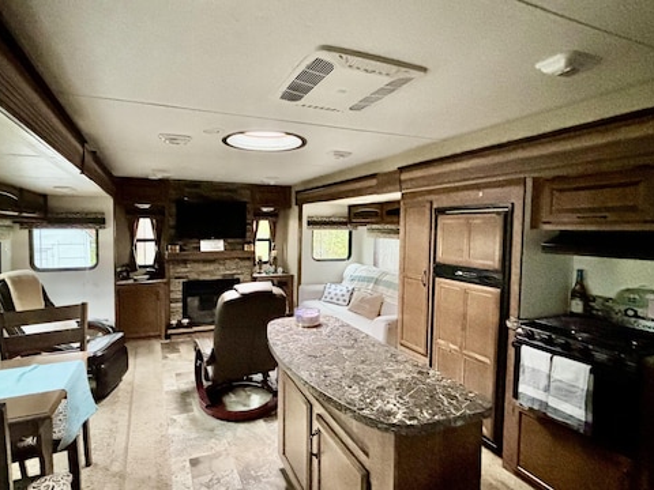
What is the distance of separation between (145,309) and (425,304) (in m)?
4.03

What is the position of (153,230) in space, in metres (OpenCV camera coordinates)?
(-2.84, -0.23, 5.40)

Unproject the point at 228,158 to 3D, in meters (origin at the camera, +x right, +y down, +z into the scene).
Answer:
(-1.04, -0.89, 3.52)

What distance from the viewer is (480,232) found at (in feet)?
9.02

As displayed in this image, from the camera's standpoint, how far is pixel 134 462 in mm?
2379

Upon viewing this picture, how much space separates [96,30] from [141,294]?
14.9 ft

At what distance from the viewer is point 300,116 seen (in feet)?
7.03

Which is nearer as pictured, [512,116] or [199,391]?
[512,116]

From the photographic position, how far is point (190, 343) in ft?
16.4

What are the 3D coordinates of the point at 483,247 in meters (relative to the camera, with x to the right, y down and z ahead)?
(1.13, 0.02, 2.73)

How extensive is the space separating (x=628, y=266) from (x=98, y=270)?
5567mm

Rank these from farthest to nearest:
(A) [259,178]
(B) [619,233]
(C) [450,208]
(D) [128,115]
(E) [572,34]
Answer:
1. (A) [259,178]
2. (C) [450,208]
3. (B) [619,233]
4. (D) [128,115]
5. (E) [572,34]

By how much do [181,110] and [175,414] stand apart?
103 inches

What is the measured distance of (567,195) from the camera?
2.25 meters

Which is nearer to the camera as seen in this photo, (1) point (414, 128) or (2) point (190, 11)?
(2) point (190, 11)

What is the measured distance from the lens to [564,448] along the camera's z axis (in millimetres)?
2221

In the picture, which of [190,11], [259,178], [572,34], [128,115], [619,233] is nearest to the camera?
[190,11]

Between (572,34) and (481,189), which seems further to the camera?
(481,189)

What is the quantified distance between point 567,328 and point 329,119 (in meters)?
1.95

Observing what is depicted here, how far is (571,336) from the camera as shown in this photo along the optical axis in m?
2.18

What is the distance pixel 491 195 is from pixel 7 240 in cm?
533

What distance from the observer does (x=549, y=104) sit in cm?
207

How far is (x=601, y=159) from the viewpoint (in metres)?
2.08
